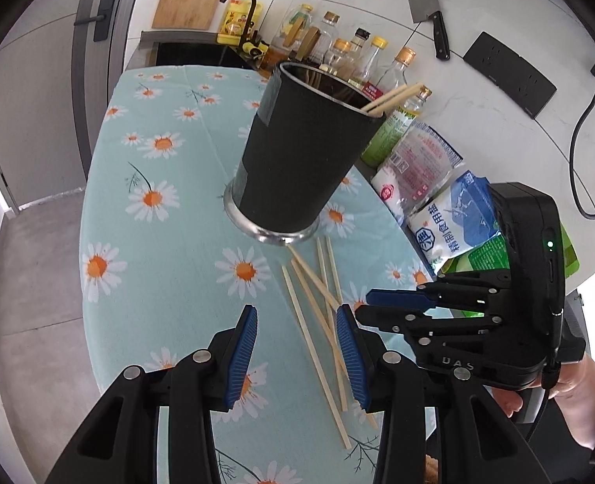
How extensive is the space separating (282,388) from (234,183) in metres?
0.212

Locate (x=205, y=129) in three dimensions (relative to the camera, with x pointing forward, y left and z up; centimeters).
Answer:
(33.4, 14.4, 17.9)

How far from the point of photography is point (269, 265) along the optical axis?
0.801 feet

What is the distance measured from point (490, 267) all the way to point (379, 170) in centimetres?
25.7

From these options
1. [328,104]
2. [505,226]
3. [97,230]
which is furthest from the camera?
[97,230]

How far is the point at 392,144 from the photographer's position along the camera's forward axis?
41.6cm

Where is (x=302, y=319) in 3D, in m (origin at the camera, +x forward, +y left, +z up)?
(0.222, -0.005, -0.073)

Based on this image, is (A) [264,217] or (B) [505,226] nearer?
(B) [505,226]

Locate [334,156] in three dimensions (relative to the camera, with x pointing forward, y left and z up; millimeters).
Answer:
(185, -29, 69)

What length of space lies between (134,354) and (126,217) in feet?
0.451

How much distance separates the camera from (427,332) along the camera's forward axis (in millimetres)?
128

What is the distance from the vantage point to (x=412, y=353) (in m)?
0.246

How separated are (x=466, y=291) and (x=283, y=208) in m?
0.180

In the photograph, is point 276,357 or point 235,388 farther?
point 276,357

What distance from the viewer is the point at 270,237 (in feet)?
0.846

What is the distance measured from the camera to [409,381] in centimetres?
6.2

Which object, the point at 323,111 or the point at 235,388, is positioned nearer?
the point at 235,388

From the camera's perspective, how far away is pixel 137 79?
0.367 m

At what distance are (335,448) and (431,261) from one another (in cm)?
31.0

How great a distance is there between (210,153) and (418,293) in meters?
0.301

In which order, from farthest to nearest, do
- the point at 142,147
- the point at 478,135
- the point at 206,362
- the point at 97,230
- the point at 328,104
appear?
1. the point at 478,135
2. the point at 142,147
3. the point at 97,230
4. the point at 328,104
5. the point at 206,362

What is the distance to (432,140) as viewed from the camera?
314mm

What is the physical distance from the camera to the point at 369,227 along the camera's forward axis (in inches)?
13.62
